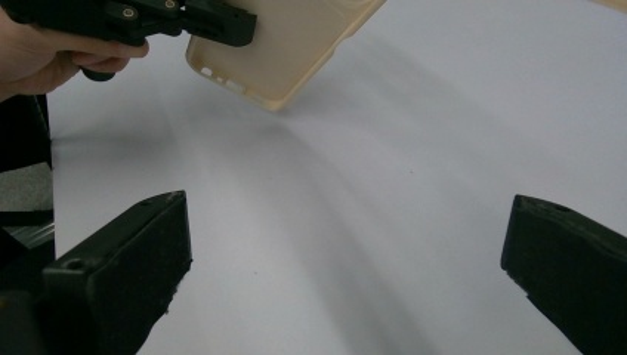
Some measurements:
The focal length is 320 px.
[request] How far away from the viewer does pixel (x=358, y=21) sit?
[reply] Approximately 19.2 cm.
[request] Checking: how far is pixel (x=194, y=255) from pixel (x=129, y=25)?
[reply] Approximately 15.2 cm.
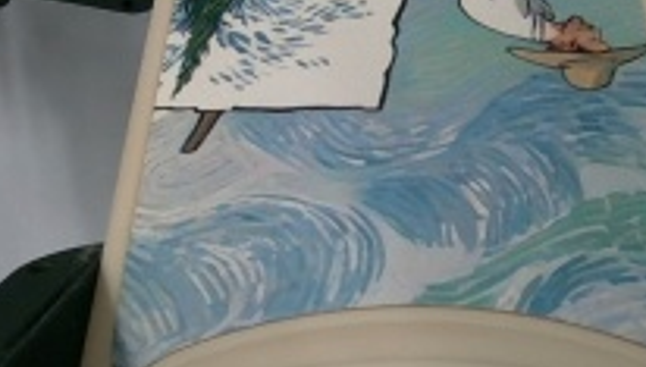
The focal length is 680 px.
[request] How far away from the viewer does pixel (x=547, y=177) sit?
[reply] Approximately 7.6 cm.
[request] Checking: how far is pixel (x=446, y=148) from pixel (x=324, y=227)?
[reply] Approximately 1.7 cm.
